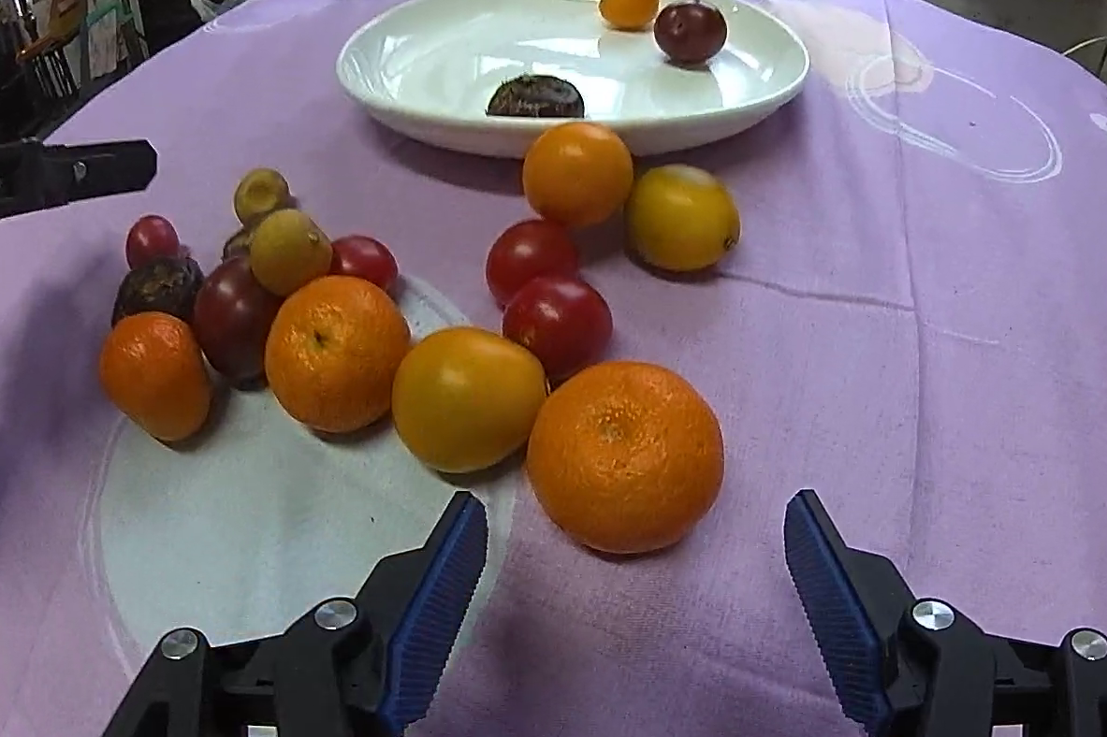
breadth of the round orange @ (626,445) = 0.043 m.
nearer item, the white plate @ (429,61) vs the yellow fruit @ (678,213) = The yellow fruit.
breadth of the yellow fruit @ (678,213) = 0.038 m.
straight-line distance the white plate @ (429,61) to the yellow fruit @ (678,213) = 0.221 m.
